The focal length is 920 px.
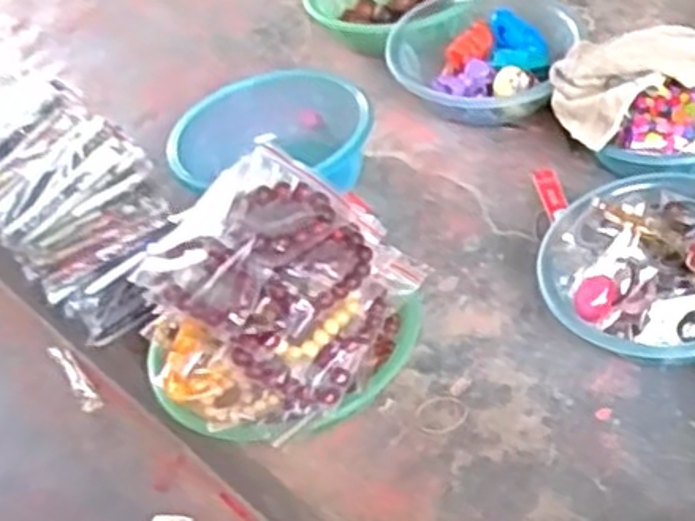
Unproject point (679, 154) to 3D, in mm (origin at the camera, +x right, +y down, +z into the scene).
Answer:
(348, -115, 937)

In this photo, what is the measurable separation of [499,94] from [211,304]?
498 millimetres

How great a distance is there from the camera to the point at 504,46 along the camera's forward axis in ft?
3.850

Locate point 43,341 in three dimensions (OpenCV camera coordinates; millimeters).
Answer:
(-365, 108, 1294)

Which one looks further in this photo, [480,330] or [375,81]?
[375,81]

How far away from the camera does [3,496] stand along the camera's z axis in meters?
1.130

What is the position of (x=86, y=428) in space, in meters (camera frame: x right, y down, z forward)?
(-0.290, 0.200, 1.170)

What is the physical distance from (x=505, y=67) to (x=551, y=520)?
0.600 meters

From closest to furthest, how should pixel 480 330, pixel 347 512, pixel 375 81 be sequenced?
pixel 347 512 → pixel 480 330 → pixel 375 81

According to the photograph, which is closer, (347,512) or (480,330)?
(347,512)

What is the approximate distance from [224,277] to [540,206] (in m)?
0.386

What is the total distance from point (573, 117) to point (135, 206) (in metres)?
0.477

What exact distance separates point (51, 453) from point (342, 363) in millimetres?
509

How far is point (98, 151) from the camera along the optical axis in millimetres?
1054

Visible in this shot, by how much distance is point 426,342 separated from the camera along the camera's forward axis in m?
0.900

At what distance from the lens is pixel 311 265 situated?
2.607 feet

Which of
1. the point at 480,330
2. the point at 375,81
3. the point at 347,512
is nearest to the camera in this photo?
the point at 347,512

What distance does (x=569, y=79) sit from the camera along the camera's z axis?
1.004 metres

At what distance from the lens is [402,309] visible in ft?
2.731

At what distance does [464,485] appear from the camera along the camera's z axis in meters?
0.772

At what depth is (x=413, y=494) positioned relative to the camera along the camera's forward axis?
0.778m

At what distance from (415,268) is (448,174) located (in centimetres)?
27.0
